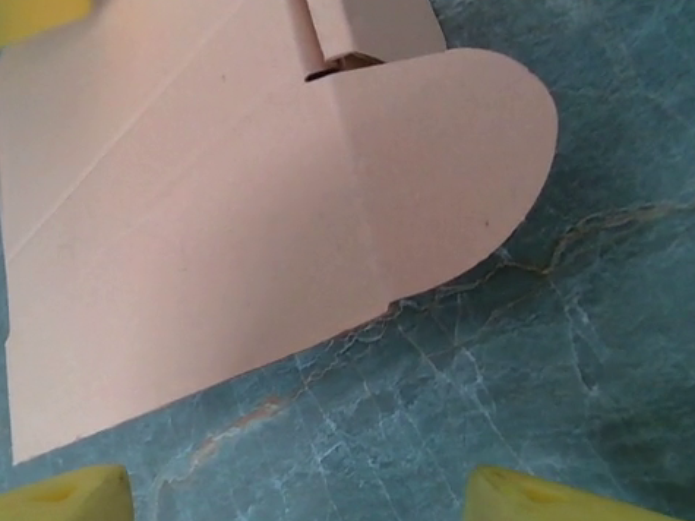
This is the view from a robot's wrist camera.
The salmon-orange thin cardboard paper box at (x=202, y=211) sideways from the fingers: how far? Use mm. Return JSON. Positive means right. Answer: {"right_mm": -18}
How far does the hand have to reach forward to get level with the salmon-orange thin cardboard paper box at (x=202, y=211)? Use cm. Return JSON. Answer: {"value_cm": 3.3}
